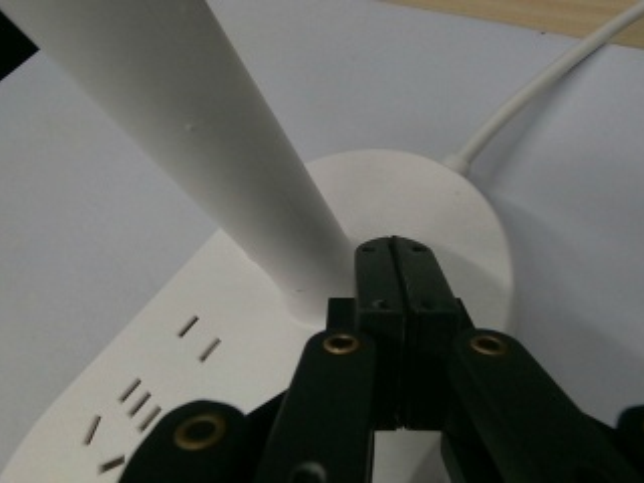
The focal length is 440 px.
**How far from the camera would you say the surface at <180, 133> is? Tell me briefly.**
7 centimetres or so.

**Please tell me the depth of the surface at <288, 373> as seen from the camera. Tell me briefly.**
11 centimetres, roughly.

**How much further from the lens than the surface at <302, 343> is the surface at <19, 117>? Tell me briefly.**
It's 23 centimetres deeper.

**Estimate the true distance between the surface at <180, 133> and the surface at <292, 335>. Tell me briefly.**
Approximately 7 centimetres.

